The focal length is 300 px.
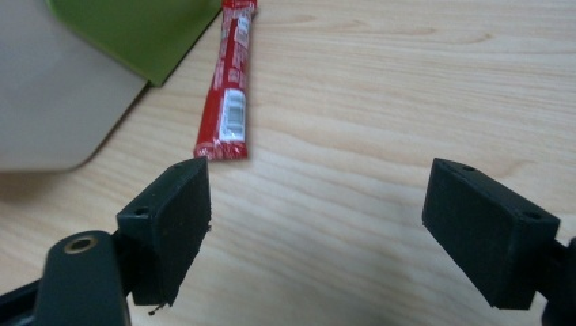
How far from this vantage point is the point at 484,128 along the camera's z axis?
0.15 metres

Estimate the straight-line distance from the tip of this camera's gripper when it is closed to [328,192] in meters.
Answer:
0.03

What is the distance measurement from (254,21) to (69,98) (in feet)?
0.46

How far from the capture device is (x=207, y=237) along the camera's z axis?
0.13 m

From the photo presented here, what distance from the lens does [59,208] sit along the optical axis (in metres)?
0.15

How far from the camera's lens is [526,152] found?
13.6 centimetres

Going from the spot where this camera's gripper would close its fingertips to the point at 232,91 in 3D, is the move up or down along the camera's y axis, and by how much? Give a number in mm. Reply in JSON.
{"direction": "up", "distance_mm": 48}

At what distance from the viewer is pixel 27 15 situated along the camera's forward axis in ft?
0.39

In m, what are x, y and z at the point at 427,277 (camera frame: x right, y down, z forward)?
(0.053, 0.043, 0.111)

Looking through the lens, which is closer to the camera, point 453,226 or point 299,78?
point 453,226

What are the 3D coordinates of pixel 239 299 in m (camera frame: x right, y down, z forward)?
(-0.018, 0.053, 0.115)

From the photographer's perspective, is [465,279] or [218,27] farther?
[218,27]

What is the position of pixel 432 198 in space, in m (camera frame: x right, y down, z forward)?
(0.046, 0.011, 0.092)

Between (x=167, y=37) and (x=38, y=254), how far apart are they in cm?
13.9

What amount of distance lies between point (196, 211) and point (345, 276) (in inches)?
2.55

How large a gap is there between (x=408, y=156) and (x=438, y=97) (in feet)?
0.15

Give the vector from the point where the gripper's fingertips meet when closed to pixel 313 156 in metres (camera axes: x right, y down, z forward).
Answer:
(0.004, -0.012, 0.036)

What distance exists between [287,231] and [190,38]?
0.523 feet

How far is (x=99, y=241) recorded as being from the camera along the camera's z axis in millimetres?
62

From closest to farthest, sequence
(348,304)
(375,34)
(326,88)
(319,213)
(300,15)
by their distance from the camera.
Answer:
(348,304)
(319,213)
(326,88)
(375,34)
(300,15)

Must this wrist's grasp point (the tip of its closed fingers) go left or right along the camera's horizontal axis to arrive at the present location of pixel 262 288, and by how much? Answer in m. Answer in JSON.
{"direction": "left", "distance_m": 0.018}

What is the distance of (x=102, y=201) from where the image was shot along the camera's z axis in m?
0.15

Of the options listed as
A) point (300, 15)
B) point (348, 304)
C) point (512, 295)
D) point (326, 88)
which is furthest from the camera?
point (300, 15)

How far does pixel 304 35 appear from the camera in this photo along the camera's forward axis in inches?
8.16

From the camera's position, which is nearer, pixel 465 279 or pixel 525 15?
pixel 465 279

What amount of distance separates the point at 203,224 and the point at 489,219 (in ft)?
0.26

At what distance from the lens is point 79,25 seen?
0.442 ft
